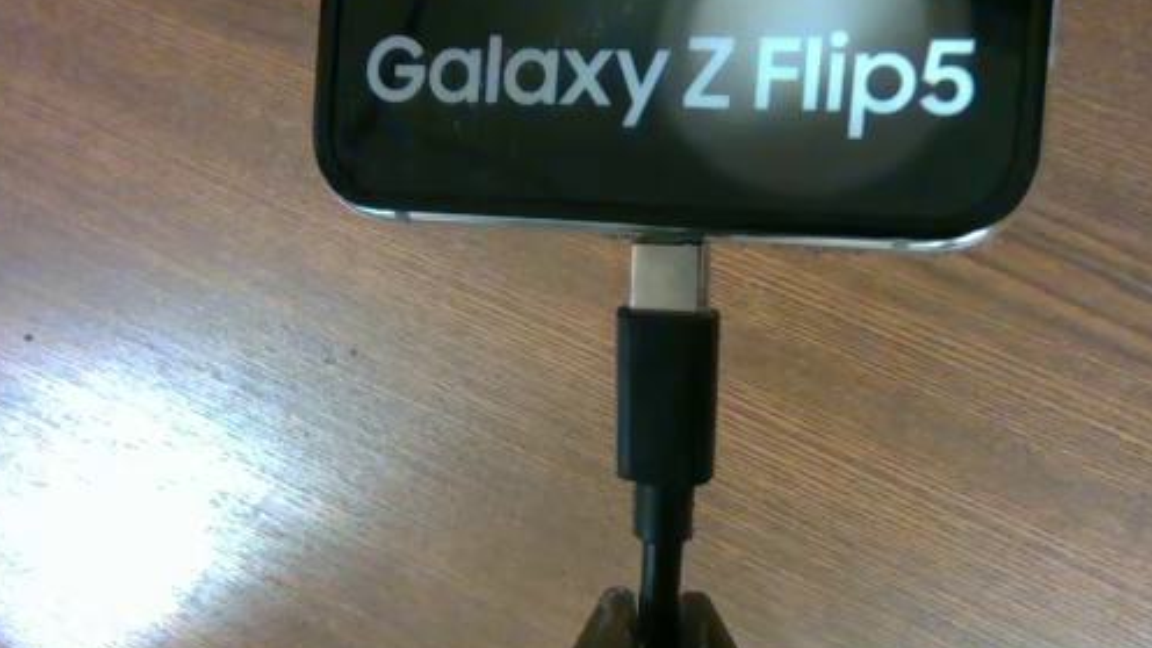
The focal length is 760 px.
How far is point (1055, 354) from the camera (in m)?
0.248
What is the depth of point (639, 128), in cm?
6.9
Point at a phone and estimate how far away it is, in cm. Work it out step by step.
Position in the image: (769, 87)
Opposite edges: (317, 92), (1044, 92)
Span in pixels = 1044 - 317 = 727 px
Actual span ≈ 6.8 cm
Depth = focal length · actual span / span in pixels = 760 · 6.8 / 727 = 7.1 cm
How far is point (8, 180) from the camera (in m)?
0.329
